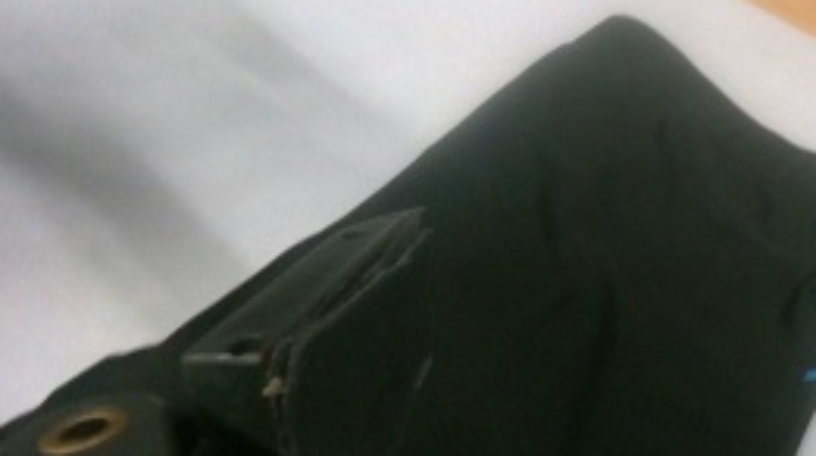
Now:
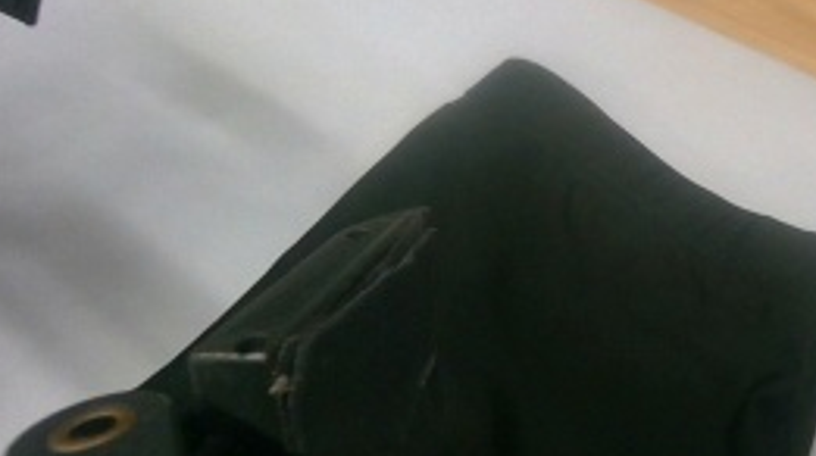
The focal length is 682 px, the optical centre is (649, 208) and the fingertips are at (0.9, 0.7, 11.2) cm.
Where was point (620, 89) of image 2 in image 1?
[699, 52]
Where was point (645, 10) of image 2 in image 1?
out of view
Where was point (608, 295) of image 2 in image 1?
[691, 202]
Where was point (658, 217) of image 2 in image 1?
[734, 147]
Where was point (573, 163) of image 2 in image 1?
[667, 99]
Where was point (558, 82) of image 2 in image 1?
[655, 37]
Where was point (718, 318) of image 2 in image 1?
[779, 228]
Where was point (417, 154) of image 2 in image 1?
[537, 82]
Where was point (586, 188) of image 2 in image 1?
[676, 120]
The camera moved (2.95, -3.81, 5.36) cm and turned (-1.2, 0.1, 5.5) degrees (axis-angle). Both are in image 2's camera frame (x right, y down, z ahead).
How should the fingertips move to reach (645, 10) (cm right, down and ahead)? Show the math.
Match in image 1: out of view, so can't triangulate
Depth by eye ~ 34.4 cm
Right of the camera = (x - centre x) * depth / focal length = (645 - 649) * 34.4 / 682 = -0.2 cm
Down from the camera = (y - centre y) * depth / focal length = (10 - 208) * 34.4 / 682 = -10.0 cm
Offset = (right, down, depth) - fingertips = (-0.2, -10.0, 34.4) - (0.9, 0.7, 11.2) = (-1.1, -10.7, 23.2) cm
Would the fingertips close on that exact spot? no
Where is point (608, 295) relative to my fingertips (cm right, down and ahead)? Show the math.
Match in image 1: (691, 202)
Lens distortion: small
Corrected for the turn = (691, 202) rotated by (1.2, -0.1, -5.5) degrees = (688, 184)
Disparity in y = 184 - 295 = -111 px
Pixels from centre = 184 - 208 = -24 px
Depth = (focal length * move down - pixels from centre * move ahead) / disparity = (682 * (-3.81) - (-24) * 5.36) / (-111) = (-2598.42 - (-128.64)) / (-111) = -2469.78 / (-111) = 22.3 cm
Right of the camera = (x - centre x) * depth / focal length = (608 - 649) * 22.3 / 682 = -1.3 cm
Down from the camera = (y - centre y) * depth / focal length = (295 - 208) * 22.3 / 682 = 2.8 cm
Offset = (right, down, depth) - fingertips = (-1.3, 2.8, 22.3) - (0.9, 0.7, 11.2) = (-2.2, 2.1, 11.1) cm
Would the fingertips close on that exact spot? no
